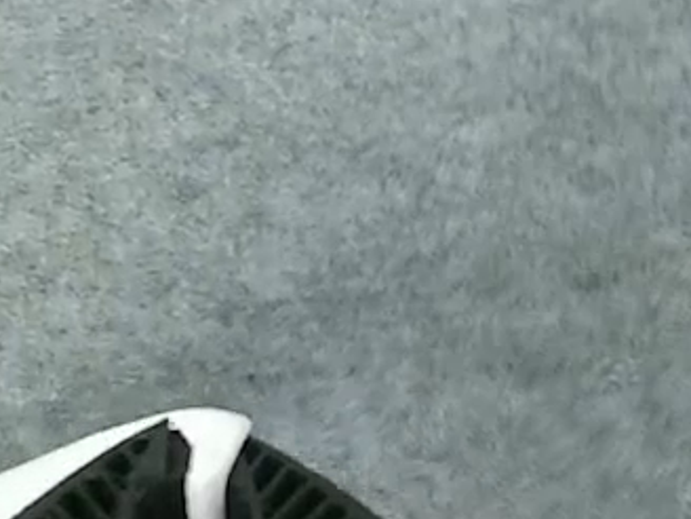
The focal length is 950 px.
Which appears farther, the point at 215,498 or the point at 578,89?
the point at 578,89

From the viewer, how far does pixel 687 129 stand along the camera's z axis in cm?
26.8

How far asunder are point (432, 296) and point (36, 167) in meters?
0.106

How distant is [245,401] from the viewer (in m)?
0.228

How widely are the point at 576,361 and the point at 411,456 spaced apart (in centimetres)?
4.8

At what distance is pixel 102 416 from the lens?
221 mm

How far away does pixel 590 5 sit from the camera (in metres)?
0.280

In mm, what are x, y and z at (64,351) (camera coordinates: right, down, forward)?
(-68, 22, 225)

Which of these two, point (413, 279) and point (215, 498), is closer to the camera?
point (215, 498)

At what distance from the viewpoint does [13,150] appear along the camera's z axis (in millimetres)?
242

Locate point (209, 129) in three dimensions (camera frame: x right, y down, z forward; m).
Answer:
(-0.036, -0.034, 0.252)

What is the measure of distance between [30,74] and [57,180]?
0.032 m

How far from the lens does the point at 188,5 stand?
265 millimetres

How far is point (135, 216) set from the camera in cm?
24.1

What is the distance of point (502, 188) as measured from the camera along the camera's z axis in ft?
0.843

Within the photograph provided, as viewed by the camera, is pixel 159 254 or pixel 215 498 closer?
pixel 215 498

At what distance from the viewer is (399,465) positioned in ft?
0.745

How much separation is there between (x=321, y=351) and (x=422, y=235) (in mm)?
41

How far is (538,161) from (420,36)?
48mm

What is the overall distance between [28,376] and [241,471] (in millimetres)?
112

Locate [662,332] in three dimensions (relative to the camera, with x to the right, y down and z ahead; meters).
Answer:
(0.078, 0.018, 0.246)
